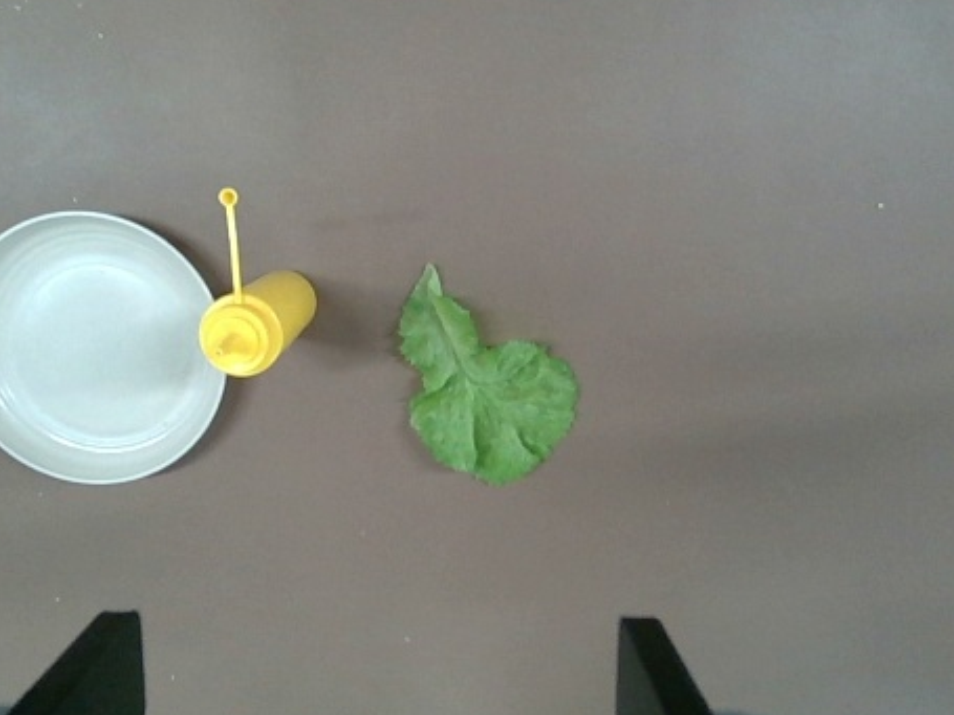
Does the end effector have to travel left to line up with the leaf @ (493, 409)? no
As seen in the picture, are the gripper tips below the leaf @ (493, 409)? yes
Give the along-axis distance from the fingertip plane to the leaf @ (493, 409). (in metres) 0.435
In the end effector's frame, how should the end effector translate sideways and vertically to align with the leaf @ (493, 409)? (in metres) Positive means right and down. (0.054, 0.042)
